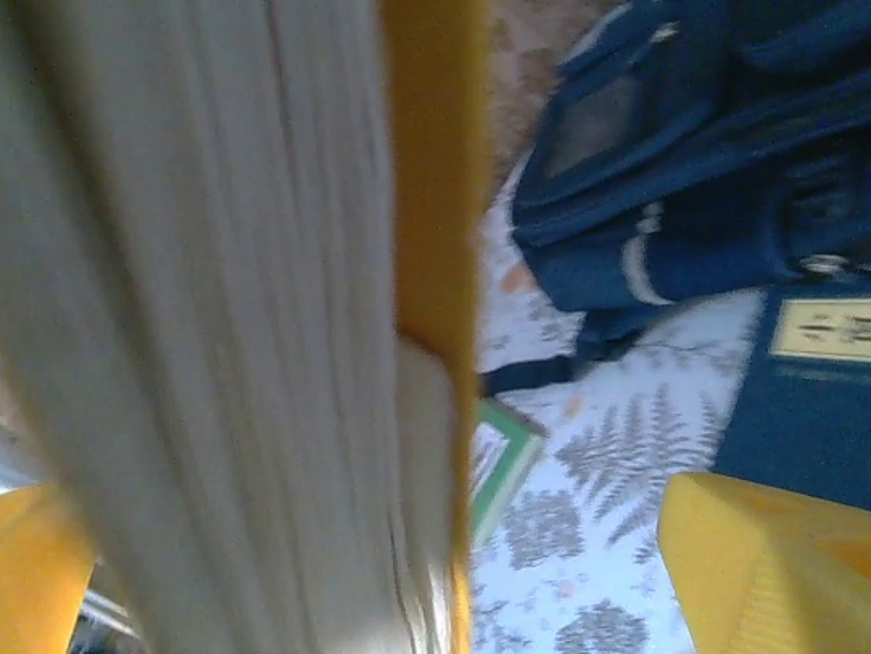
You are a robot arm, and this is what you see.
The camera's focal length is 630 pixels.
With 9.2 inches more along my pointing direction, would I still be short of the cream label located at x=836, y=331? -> no
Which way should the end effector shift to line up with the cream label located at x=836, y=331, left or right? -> right
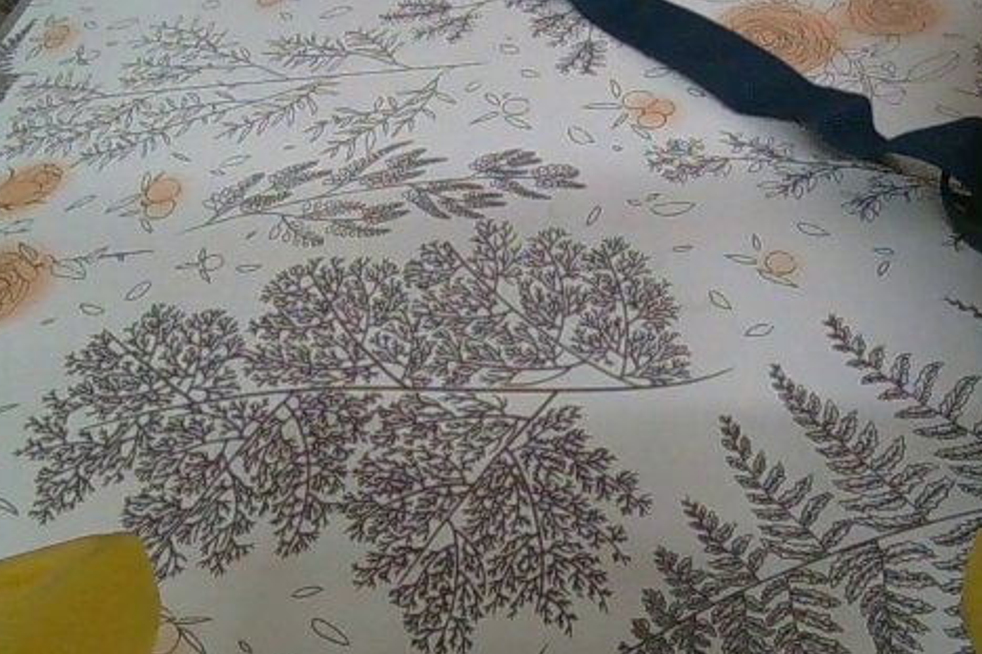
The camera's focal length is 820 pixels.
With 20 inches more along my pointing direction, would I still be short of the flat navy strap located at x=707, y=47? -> no
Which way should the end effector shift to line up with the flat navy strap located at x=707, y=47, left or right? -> right
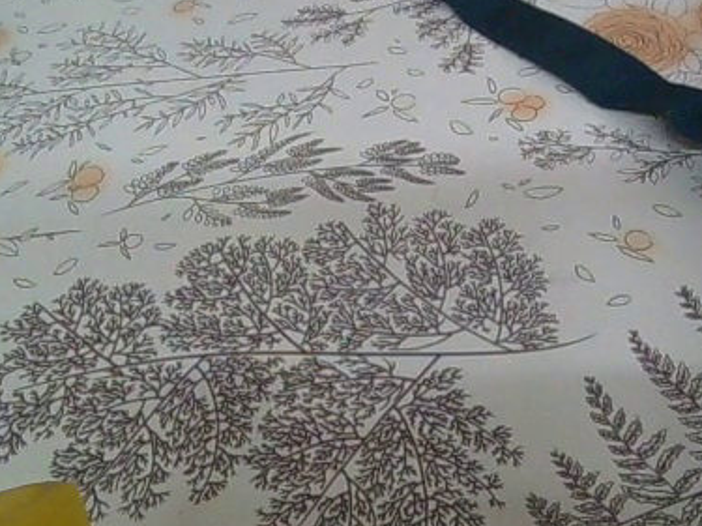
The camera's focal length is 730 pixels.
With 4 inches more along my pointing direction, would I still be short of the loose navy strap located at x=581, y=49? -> yes
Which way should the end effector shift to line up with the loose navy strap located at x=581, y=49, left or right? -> right
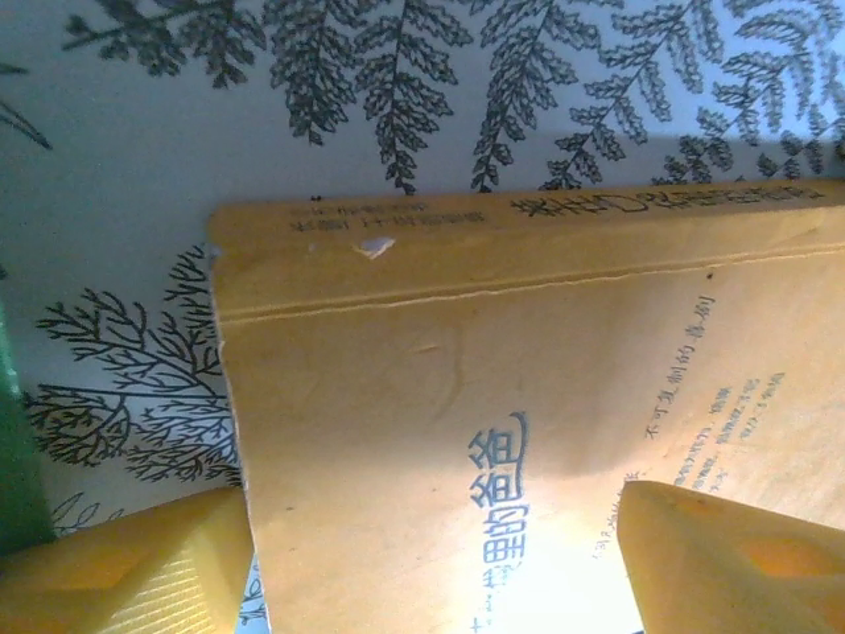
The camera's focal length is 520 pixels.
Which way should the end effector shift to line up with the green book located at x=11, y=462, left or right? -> left
